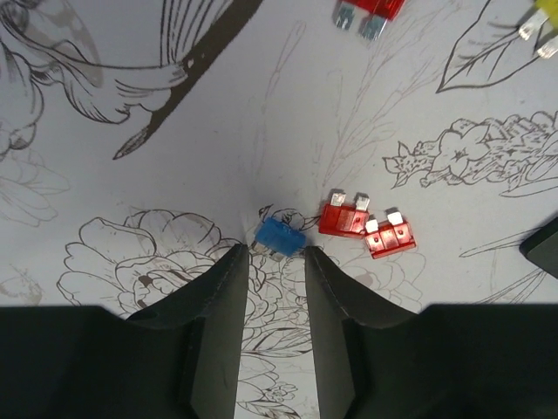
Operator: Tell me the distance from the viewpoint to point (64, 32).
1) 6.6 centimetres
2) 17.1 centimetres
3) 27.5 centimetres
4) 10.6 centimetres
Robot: 4
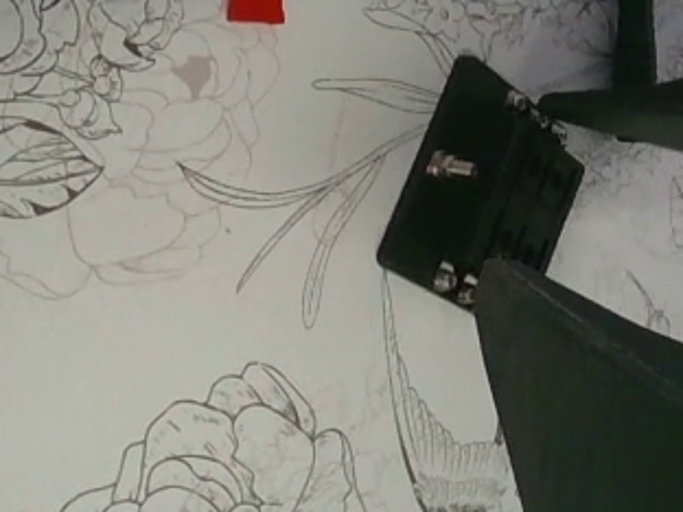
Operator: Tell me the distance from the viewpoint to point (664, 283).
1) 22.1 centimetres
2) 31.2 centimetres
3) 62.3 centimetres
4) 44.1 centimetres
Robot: 4
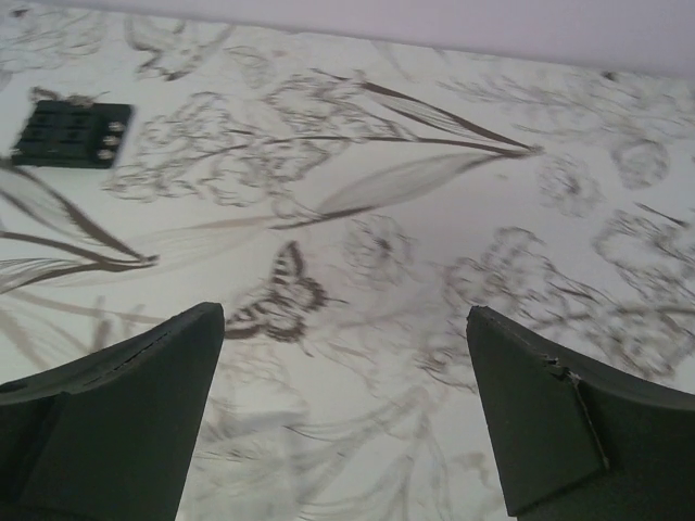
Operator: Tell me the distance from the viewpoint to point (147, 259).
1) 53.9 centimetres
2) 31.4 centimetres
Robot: 2
